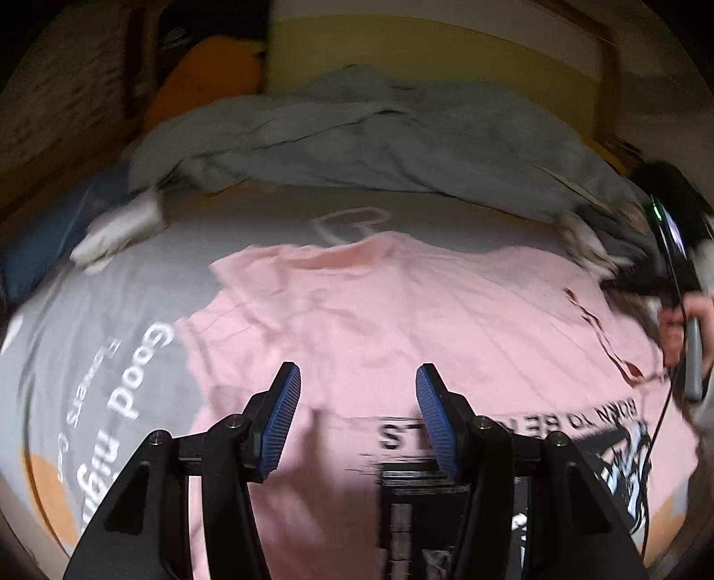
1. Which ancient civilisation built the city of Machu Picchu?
The Inca
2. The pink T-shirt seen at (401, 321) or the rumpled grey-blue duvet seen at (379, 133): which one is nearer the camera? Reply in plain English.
The pink T-shirt, it seems.
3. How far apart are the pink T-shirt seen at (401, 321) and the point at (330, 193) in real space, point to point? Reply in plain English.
34.0cm
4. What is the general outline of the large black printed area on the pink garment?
Roughly rectangular
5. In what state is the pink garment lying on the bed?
It is spread out and slightly wrinkled.
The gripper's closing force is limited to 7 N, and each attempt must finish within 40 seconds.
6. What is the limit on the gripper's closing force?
7 N
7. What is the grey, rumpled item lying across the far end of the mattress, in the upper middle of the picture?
A blanket or duvet
